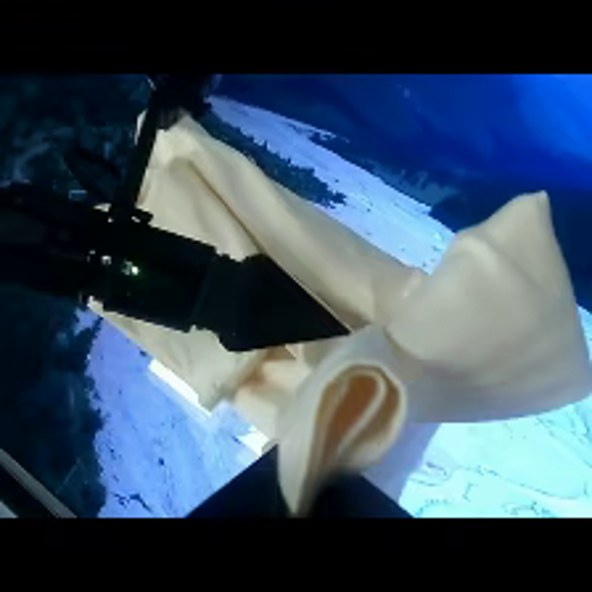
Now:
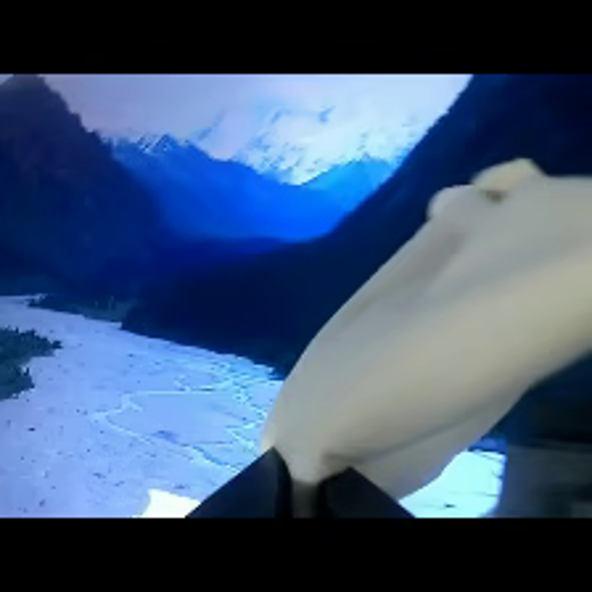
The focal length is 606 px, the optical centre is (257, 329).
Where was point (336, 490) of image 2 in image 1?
on the gripper
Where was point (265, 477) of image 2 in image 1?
on the gripper
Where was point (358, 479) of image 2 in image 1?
on the gripper
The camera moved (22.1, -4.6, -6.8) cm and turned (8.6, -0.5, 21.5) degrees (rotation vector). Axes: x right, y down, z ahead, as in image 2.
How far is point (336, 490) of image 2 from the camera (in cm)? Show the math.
Same point in image 1: it moves with the camera, so can't triangulate
Depth by eye: about 13.2 cm
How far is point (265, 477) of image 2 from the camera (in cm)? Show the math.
Same point in image 1: it moves with the camera, so can't triangulate
Depth by eye: about 13.7 cm
